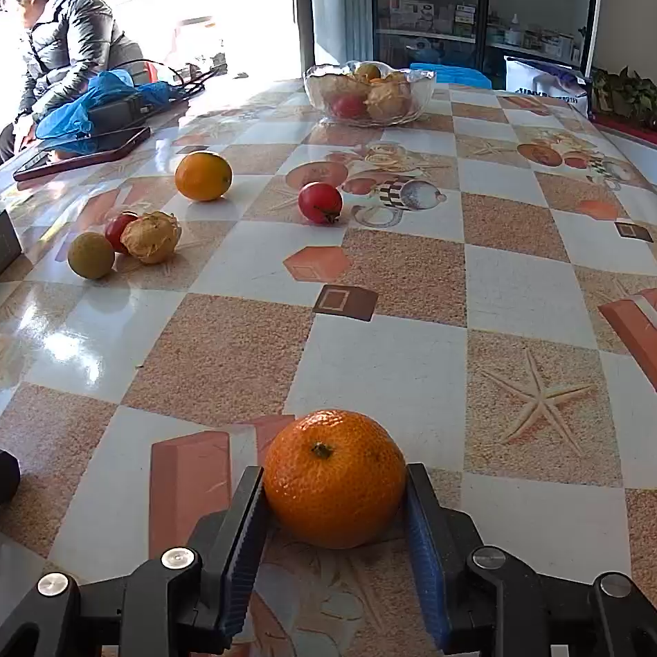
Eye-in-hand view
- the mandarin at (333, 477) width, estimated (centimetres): 4
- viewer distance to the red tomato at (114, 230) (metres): 0.20
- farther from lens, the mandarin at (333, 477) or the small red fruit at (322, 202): small red fruit
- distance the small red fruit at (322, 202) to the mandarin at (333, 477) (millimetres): 162
